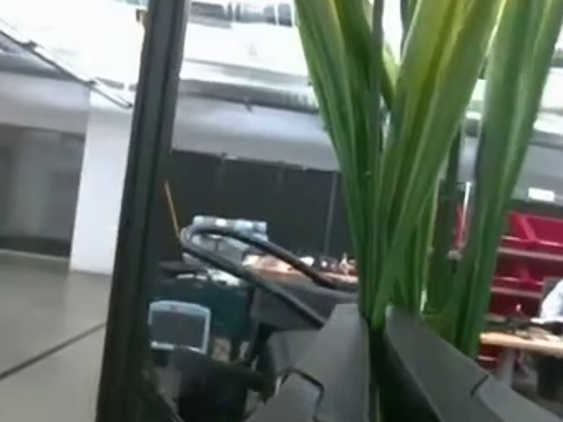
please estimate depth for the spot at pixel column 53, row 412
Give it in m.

Estimated at 3.023 meters.

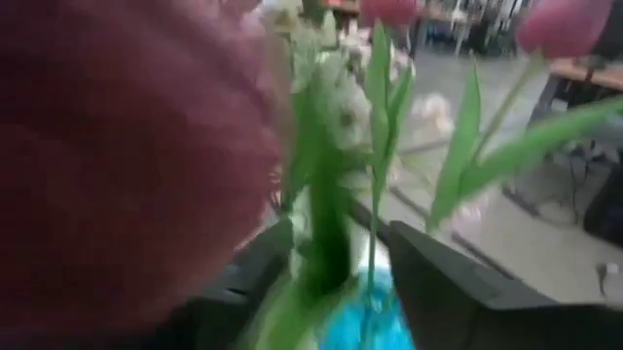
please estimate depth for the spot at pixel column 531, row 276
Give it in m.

Estimated at 1.542 meters.

